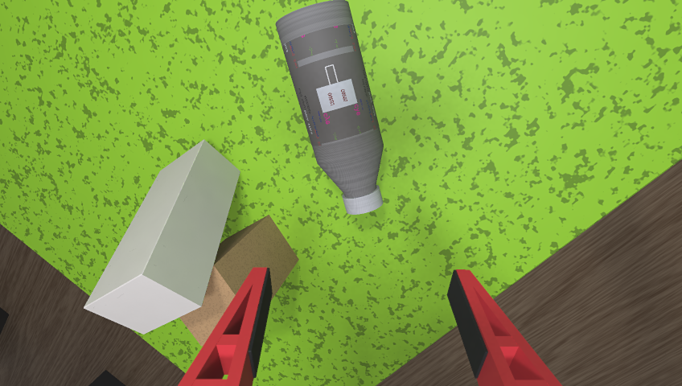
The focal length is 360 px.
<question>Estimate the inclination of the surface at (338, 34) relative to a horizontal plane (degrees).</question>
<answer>44°</answer>
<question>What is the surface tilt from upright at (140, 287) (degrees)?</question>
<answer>63°</answer>
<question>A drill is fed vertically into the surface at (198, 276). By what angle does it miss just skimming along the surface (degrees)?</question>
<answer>0°</answer>
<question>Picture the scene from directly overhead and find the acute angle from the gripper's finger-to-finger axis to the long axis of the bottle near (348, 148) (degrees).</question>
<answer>73°</answer>
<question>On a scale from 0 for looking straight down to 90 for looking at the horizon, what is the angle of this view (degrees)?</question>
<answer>23°</answer>
